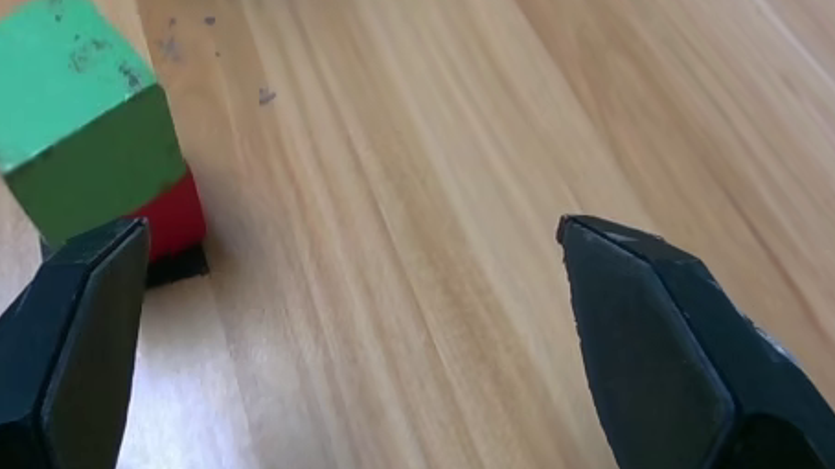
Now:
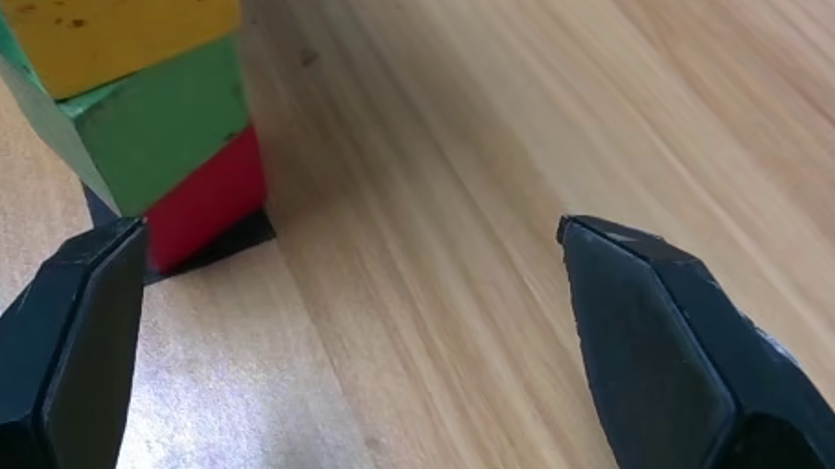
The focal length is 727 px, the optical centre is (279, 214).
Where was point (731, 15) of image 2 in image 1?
[669, 101]
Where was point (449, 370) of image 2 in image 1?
[349, 419]
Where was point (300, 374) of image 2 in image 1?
[212, 407]
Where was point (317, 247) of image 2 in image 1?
[245, 286]
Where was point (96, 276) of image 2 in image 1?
on the gripper
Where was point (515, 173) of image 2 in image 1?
[441, 235]
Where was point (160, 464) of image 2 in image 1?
out of view
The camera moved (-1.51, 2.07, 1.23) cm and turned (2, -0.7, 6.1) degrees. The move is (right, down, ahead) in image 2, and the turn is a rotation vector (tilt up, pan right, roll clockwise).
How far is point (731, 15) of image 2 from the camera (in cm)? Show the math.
In image 1: (669, 101)
Lens distortion: small
With the camera's turn undone = (669, 101) rotated by (-2, 0.7, -6.1) degrees = (665, 85)
Shift in y = 85 - 15 = 70 px
Pixels from centre = 85 - 214 = -129 px
Depth = (focal length * move down - pixels from centre * move ahead) / shift = (727 * 2.07 - (-129) * 1.23) / 70 = (1504.89 - (-158.67)) / 70 = 1663.56 / 70 = 23.8 cm
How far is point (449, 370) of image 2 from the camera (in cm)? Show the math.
In image 1: (349, 419)
Lens distortion: small
With the camera's turn undone = (349, 419) rotated by (-2, 0.7, -6.1) degrees = (382, 438)
Shift in y = 438 - 370 = 68 px
Pixels from centre = 438 - 214 = 224 px
Depth = (focal length * move down - pixels from centre * move ahead) / shift = (727 * 2.07 - 224 * 1.23) / 68 = (1504.89 - 275.52) / 68 = 1229.37 / 68 = 18.1 cm
